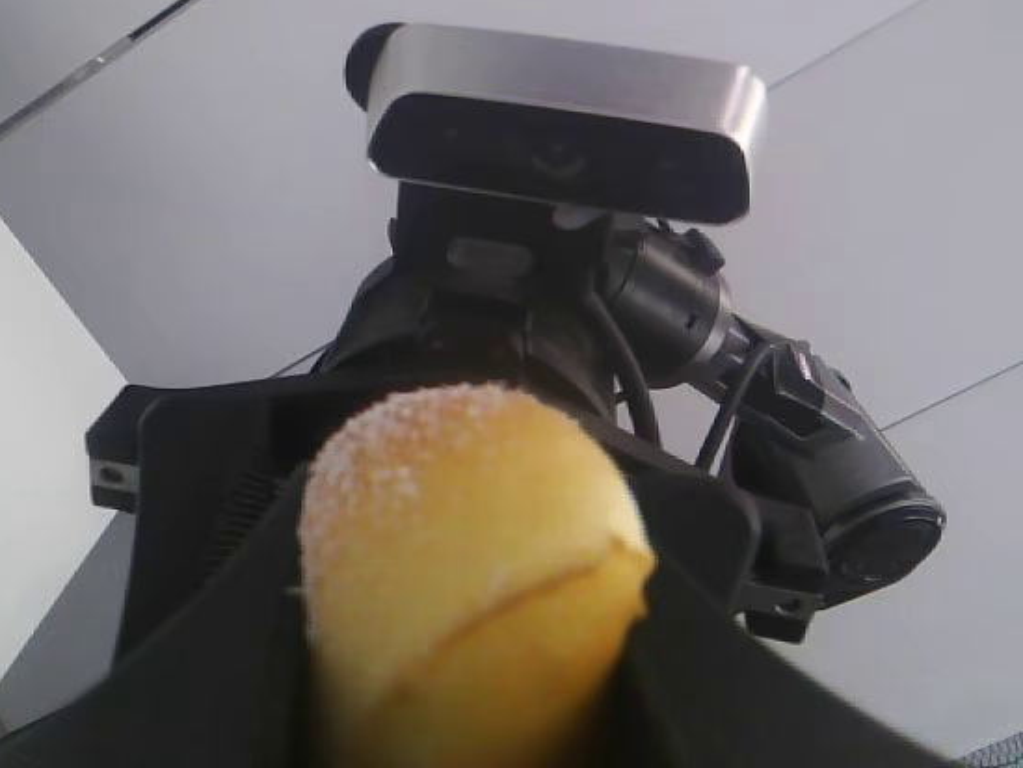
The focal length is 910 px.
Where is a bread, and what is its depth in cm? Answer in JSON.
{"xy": [478, 562], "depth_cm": 7.7}
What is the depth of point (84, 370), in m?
0.73
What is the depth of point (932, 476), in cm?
107.4
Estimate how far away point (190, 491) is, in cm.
15.8
